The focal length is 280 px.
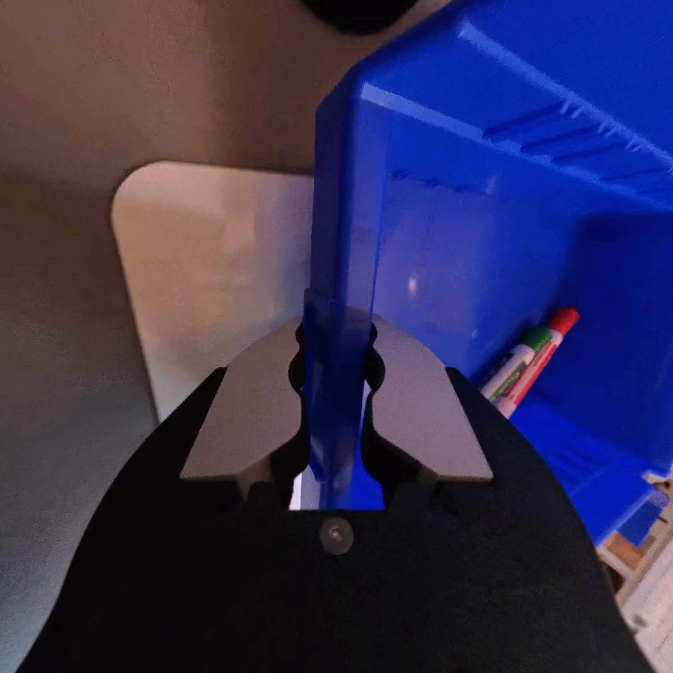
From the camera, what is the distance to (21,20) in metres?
0.080

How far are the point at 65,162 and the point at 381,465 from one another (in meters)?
0.137

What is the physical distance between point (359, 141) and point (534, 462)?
9.6cm

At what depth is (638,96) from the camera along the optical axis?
0.085m

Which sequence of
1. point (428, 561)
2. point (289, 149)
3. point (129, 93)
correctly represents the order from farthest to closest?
1. point (289, 149)
2. point (129, 93)
3. point (428, 561)

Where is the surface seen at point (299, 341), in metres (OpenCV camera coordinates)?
(-0.015, 0.002, 0.112)

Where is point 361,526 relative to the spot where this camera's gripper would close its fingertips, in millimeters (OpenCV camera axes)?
(5, 42, -94)

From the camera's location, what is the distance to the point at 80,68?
0.290 feet

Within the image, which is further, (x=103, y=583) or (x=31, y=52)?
(x=31, y=52)

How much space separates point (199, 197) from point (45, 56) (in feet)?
0.168

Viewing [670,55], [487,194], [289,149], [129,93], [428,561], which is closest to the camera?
[428,561]

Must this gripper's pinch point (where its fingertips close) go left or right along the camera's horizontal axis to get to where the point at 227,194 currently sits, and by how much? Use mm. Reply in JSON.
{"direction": "left", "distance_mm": 46}

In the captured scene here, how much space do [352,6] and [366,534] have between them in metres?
0.173

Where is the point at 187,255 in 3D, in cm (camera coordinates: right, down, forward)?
(-6.3, -3.4, 11.9)

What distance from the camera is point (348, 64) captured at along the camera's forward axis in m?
0.125

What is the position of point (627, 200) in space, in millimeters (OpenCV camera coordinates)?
(201, -94, 195)

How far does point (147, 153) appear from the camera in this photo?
0.103 metres

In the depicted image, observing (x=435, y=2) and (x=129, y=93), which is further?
(x=435, y=2)

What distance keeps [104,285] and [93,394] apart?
1.85 inches

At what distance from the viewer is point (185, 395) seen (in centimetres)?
13.9

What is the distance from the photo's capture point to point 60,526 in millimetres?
130

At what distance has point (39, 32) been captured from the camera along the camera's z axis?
82 millimetres

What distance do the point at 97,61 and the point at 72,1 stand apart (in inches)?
0.53

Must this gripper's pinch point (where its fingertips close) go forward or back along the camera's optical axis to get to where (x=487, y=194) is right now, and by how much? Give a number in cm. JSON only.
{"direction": "forward", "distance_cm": 2.6}

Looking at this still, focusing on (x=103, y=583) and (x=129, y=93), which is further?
(x=129, y=93)

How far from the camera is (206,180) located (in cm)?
11.4

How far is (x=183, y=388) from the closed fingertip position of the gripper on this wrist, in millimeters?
81
